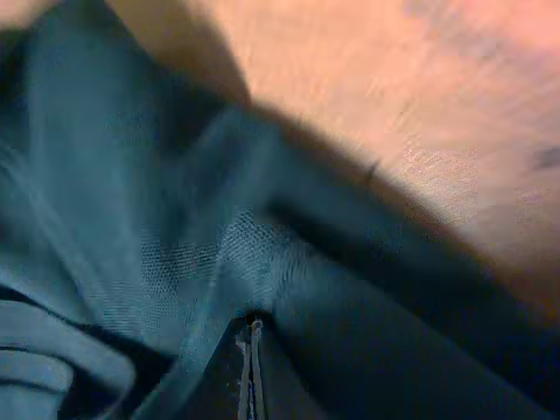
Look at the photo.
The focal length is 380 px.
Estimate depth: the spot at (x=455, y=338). The camera is 92 millimeters from the spot at (x=455, y=338).
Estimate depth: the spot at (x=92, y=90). The camera is 121 millimeters from the spot at (x=92, y=90).
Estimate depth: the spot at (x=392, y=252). The camera is 98 millimeters from the spot at (x=392, y=252).
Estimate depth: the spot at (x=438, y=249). The camera is 94 millimeters from the spot at (x=438, y=249).
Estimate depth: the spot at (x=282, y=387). The camera is 66 millimeters from the spot at (x=282, y=387).
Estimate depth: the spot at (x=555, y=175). The camera is 85 millimeters from the spot at (x=555, y=175).
